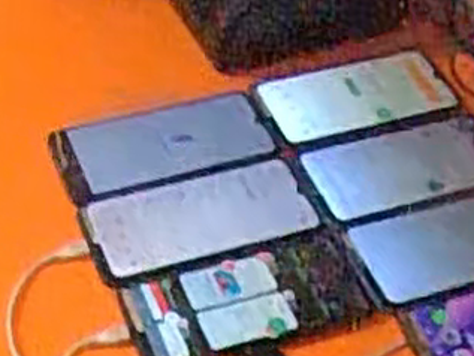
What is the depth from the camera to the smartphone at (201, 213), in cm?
74.9
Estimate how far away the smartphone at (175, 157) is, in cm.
79.1
